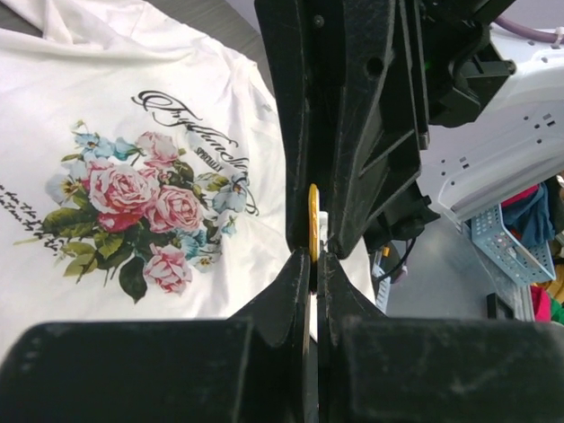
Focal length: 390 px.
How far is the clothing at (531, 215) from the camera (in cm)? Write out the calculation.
Physical size ≈ 12.3 cm
Endpoints: (521, 200), (547, 240)
Size in the image = √((547 - 521)² + (240 - 200)²) = 48 px
Distance from the camera = focal length · physical size / size in the image = 390 · 12.3 / 48 = 99.9 cm
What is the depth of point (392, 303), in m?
0.62
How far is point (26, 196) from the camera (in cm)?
35.2
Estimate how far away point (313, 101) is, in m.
0.18
